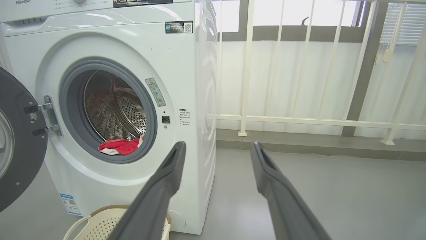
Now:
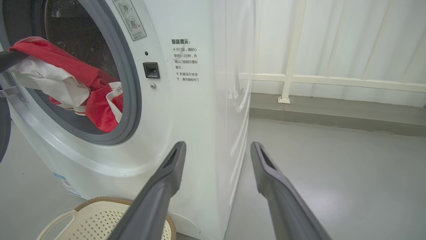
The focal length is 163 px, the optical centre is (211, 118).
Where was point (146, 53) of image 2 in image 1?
[164, 112]
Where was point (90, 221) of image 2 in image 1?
[98, 226]
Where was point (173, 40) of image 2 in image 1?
[180, 109]
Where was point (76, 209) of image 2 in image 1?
[91, 215]
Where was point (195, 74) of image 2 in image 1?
[189, 122]
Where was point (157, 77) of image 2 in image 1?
[168, 122]
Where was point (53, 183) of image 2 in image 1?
[46, 209]
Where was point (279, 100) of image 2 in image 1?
[239, 134]
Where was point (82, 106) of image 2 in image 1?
[112, 137]
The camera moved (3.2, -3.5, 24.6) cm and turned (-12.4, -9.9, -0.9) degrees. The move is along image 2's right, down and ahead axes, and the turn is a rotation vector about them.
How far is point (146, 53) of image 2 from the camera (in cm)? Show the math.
In image 1: (164, 112)
Lens distortion: small
With the camera's turn undone = (164, 112) rotated by (12.4, 9.9, 0.9) degrees = (193, 76)
Shift in x = 193 - 146 = 47 px
Pixels from centre = 193 - 211 = -18 px
Depth = (focal length · move right - pixels from centre · move ahead) / shift = (163 · 3.2 - (-18) · 24.6) / 47 = (521.6 - (-442.8)) / 47 = 964.4 / 47 = 20.5 cm
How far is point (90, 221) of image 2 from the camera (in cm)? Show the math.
In image 1: (98, 226)
Lens distortion: too large to triangulate
Depth ≈ 40.4 cm
